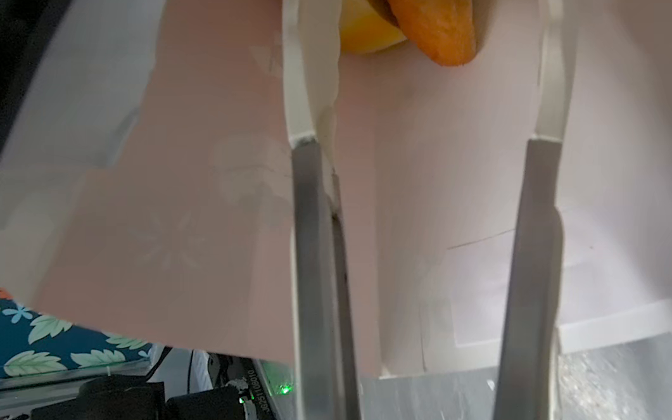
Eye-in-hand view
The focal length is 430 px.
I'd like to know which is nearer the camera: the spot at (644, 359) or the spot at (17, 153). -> the spot at (17, 153)
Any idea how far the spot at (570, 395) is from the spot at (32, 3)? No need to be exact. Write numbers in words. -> one hundred ninety-five millimetres
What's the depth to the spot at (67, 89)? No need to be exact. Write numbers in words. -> eighty-two millimetres
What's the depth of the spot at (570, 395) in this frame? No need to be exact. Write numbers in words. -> one hundred sixty-two millimetres
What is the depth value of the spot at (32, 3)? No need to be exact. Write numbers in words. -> seventy millimetres
